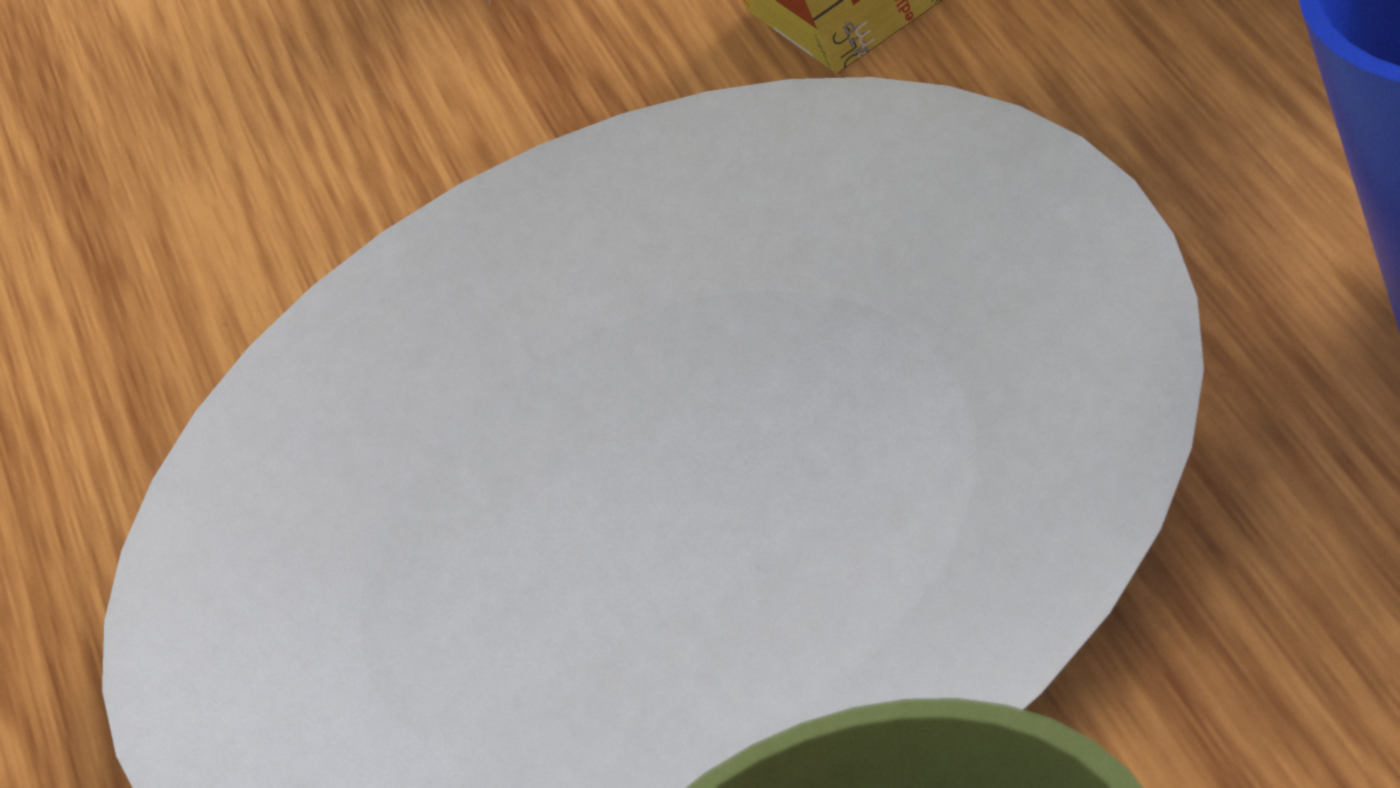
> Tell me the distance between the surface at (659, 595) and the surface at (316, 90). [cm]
That's roughly 21.2 cm.
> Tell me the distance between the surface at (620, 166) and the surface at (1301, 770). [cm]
That's roughly 21.3 cm.
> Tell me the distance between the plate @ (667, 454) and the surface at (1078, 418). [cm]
That's roughly 8.4 cm.
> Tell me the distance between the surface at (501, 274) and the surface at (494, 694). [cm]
That's roughly 10.7 cm.
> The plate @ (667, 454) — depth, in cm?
The camera is 62.2 cm from the plate @ (667, 454).
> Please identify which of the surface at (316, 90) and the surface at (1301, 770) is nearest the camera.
The surface at (1301, 770) is nearer.
